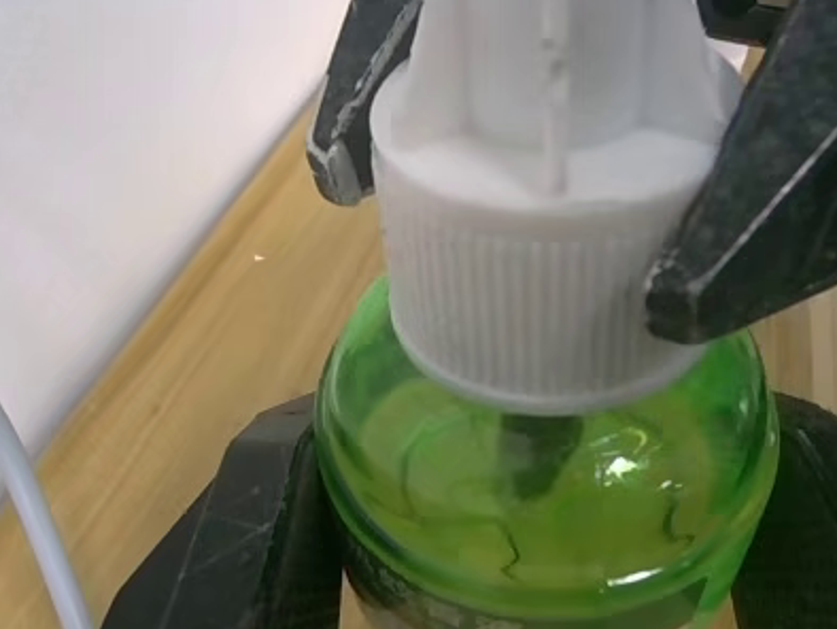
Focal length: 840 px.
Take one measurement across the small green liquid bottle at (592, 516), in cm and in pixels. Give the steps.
Actual size: about 3.7 cm
Edge pixels: (322, 474), (750, 541)
Apparent size = sqrt((750 - 322)^2 + (541 - 474)^2) = 433 px
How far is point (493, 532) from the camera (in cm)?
6.5
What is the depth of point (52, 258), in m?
0.257
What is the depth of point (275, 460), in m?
0.072
